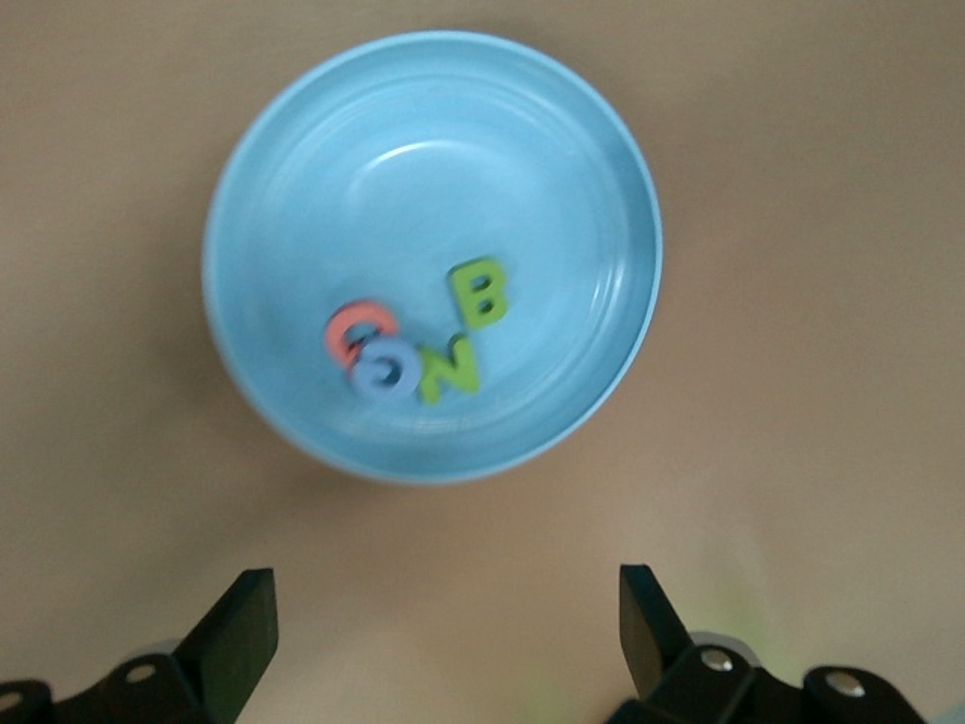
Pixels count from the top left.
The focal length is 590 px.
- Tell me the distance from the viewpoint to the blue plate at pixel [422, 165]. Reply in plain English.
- The blue plate at pixel [422, 165] appears at a camera distance of 250mm.
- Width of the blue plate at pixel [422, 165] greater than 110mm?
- Yes.
